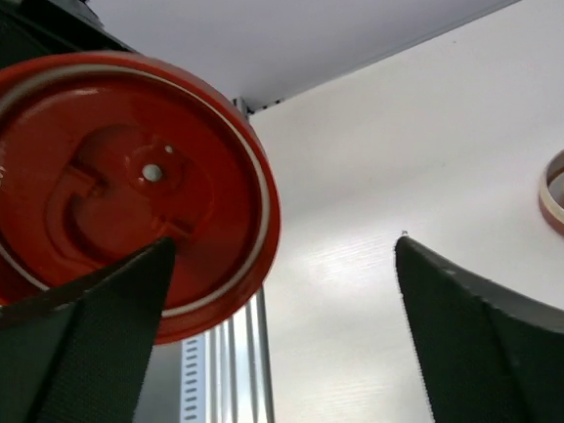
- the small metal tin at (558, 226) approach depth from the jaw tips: 16 cm
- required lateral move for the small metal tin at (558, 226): right
